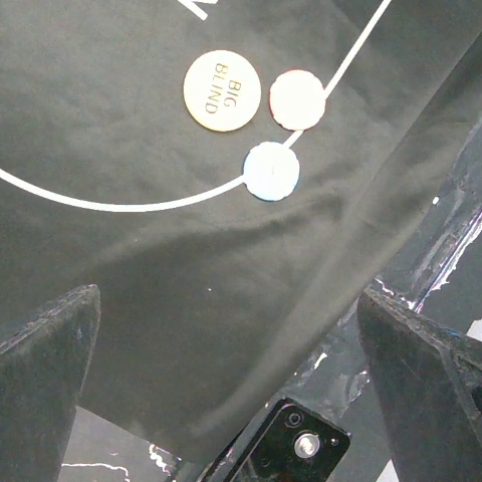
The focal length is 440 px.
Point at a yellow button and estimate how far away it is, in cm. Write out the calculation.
Pixel: (221, 89)
Edges: (222, 50), (222, 131)
Size in pixels = 131 - 50 = 81 px
Actual size ≈ 5.1 cm
Distance from the camera = focal length · actual size / size in pixels = 440 · 5.1 / 81 = 27.7 cm
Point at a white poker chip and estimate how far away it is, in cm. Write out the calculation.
Pixel: (298, 97)
Edges: (297, 70), (297, 130)
Size in pixels = 130 - 70 = 60 px
Actual size ≈ 3.9 cm
Distance from the camera = focal length · actual size / size in pixels = 440 · 3.9 / 60 = 28.6 cm
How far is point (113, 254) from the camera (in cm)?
28.7
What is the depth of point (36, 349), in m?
0.103
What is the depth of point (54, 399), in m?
0.114
